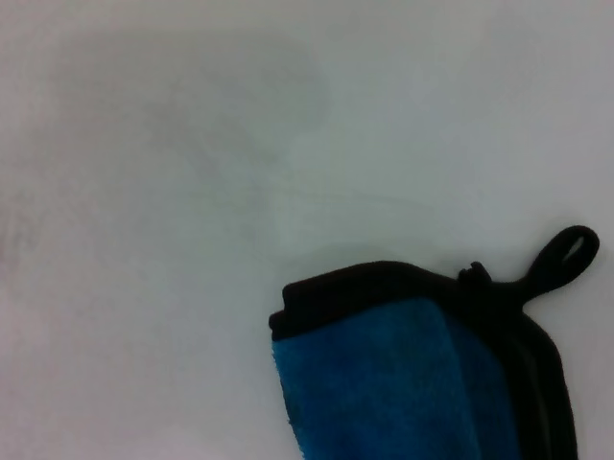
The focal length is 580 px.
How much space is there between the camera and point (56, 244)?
0.648 ft

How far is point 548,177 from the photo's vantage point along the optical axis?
217 mm

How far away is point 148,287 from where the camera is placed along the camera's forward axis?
195 mm

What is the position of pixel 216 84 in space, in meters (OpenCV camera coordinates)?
(-0.037, -0.055, 0.220)

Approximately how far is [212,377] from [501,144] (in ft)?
0.441

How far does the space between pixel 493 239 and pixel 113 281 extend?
13.2cm

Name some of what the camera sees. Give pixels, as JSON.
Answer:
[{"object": "rag", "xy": [384, 384]}]

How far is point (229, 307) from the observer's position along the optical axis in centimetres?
19.4

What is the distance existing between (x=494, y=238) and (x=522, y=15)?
0.098 meters

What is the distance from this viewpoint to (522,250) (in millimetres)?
207

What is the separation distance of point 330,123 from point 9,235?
4.67 inches

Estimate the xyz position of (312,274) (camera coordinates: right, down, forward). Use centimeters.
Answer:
(0.0, 1.5, 19.9)

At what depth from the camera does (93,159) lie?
208 mm

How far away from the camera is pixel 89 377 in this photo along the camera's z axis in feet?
0.607

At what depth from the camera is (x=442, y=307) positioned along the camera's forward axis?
193 millimetres
